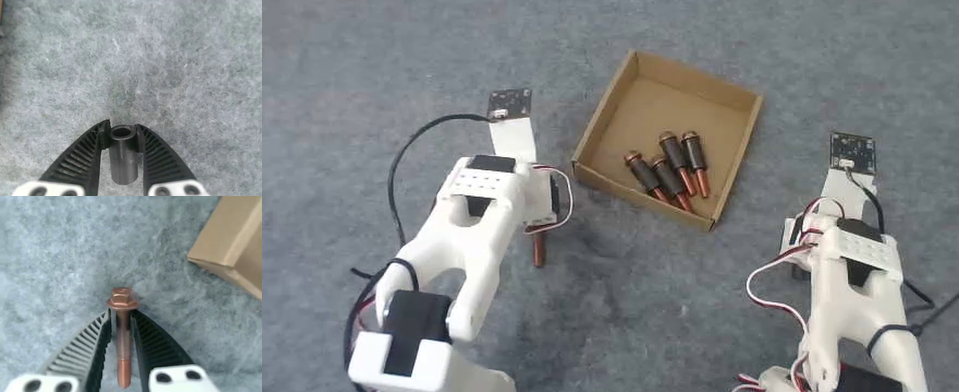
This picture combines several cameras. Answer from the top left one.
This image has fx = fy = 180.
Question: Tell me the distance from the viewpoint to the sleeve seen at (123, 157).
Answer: 11.2 centimetres.

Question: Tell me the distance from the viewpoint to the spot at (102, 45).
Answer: 12.2 centimetres.

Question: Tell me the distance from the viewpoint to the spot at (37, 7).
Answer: 12.0 centimetres.

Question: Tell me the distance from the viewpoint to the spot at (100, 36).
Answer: 12.2 centimetres.

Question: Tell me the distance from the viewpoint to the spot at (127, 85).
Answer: 12.6 centimetres.

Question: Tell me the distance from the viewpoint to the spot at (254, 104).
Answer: 12.7 centimetres.

